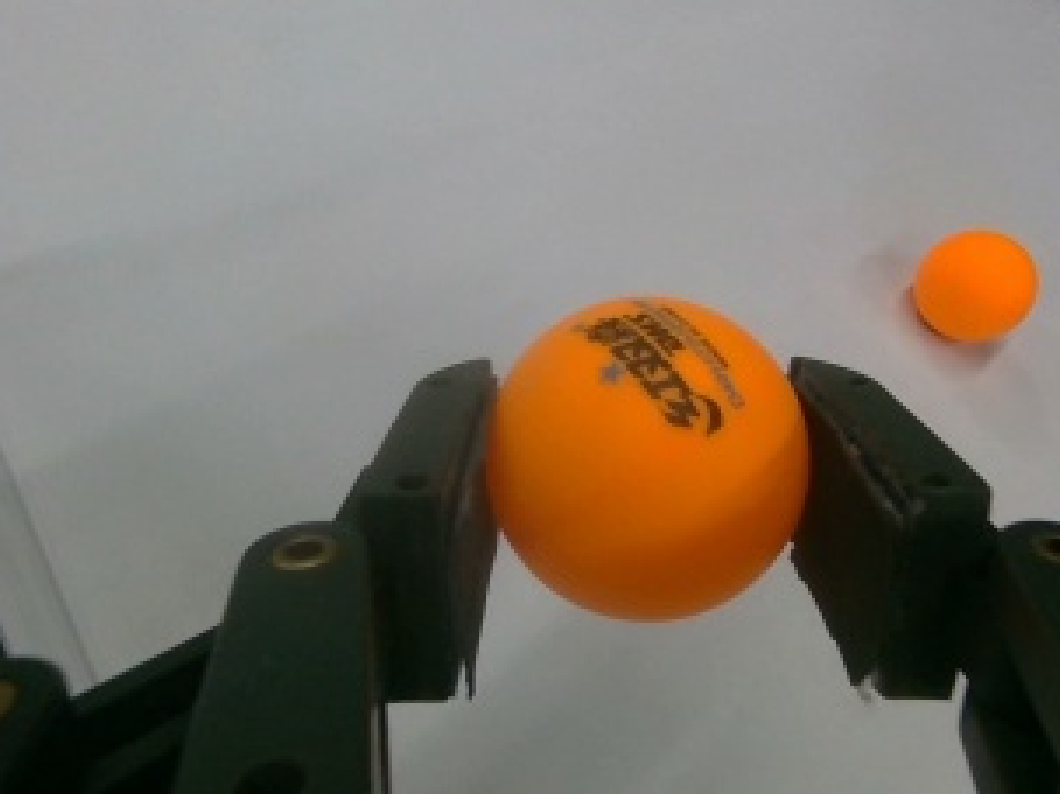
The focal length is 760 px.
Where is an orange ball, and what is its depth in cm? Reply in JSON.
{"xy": [645, 463], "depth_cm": 6.9}
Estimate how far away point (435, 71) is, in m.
0.289
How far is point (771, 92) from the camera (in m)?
0.338
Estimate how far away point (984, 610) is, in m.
0.068
